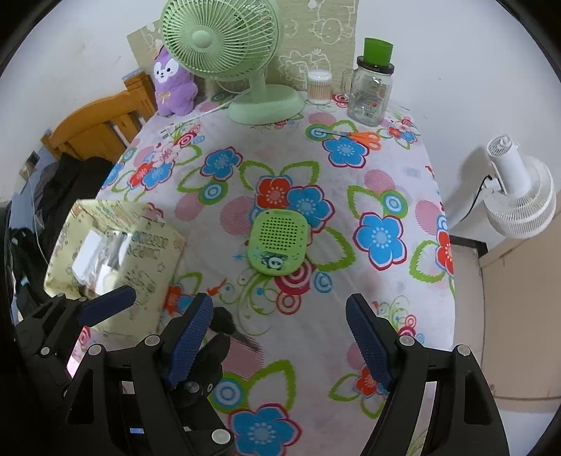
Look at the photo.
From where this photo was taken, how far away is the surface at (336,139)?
The surface at (336,139) sits about 0.363 m away.
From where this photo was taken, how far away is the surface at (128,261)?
The surface at (128,261) sits about 0.183 m away.
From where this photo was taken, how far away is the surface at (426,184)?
The surface at (426,184) sits about 0.306 m away.
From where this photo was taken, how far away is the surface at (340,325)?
The surface at (340,325) sits about 0.230 m away.
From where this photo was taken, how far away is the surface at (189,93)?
The surface at (189,93) sits about 0.414 m away.
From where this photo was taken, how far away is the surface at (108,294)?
The surface at (108,294) sits about 0.123 m away.
